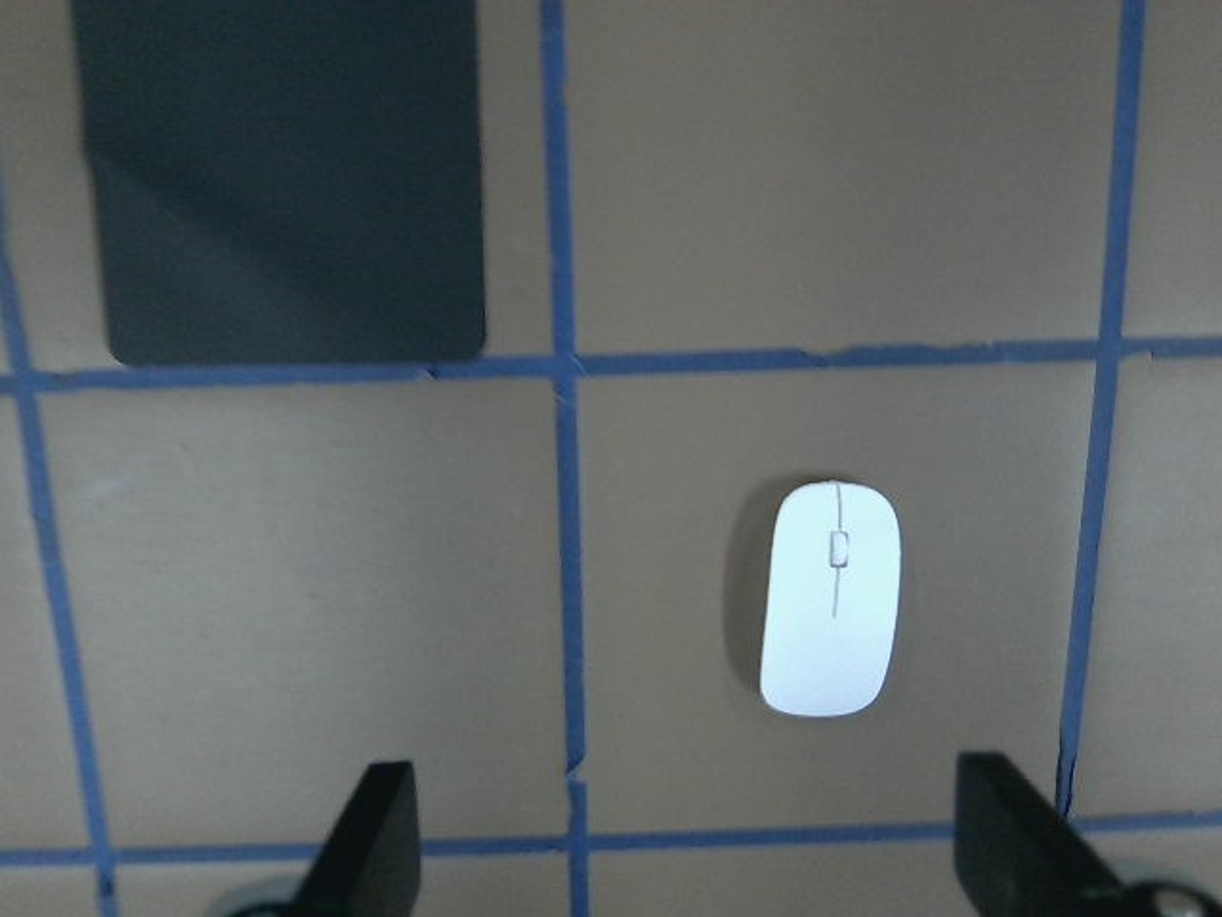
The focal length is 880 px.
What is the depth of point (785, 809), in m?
0.443
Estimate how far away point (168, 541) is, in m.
0.408
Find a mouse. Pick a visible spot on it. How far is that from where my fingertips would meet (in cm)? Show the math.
Where the fingertips would meet: at (682, 784), depth ~ 16.0 cm
Mouse: at (833, 568), depth ~ 39.3 cm
Ahead = object depth - fingertip depth = 39.3 - 16.0 = 23.3 cm
Right of the fingertips ~ 8.3 cm
Down from the fingertips ~ -0.8 cm
Total distance = sqrt(ahead**2 + right**2 + down**2) = sqrt(23.3**2 + 8.3**2 + (-0.8)**2) = 24.7 cm
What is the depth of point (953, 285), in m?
0.386
